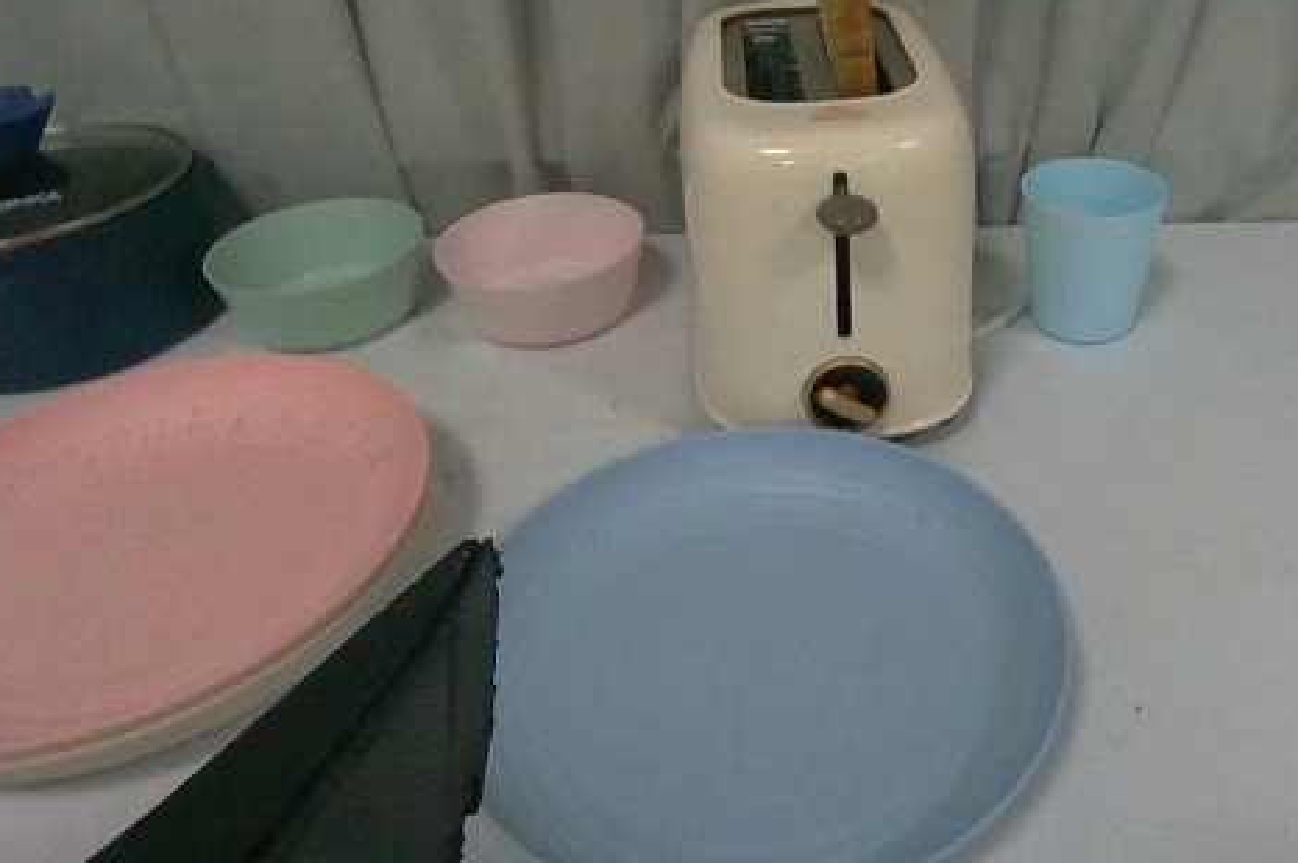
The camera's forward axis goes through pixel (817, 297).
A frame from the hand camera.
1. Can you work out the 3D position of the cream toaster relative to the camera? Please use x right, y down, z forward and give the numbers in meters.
(0.006, -0.036, 0.447)
